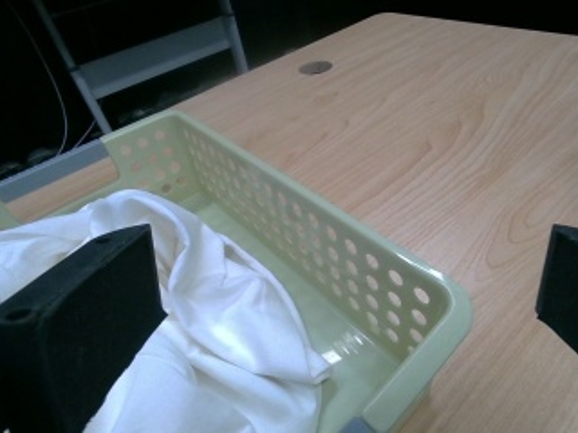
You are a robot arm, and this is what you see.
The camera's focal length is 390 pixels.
What is the direct line distance between the spot at (x=311, y=372) and the spot at (x=266, y=46)? [centimetres] -> about 216.5 cm
Distance from camera to the spot at (x=418, y=184): does it exceed 20 cm? Write 1 for yes and 0 for no. -> 1
What's the distance from my viewpoint to the spot at (x=85, y=334)? [centimetres] -> about 6.7 cm
Is the spot at (x=297, y=287) more in the foreground than the spot at (x=311, y=372)? Write 1 for yes and 0 for no. -> 0
Which is more close to camera, the spot at (x=412, y=287) or the spot at (x=190, y=51)? -> the spot at (x=412, y=287)
Estimate depth: the spot at (x=266, y=46). [centimetres] -> about 211.7 cm
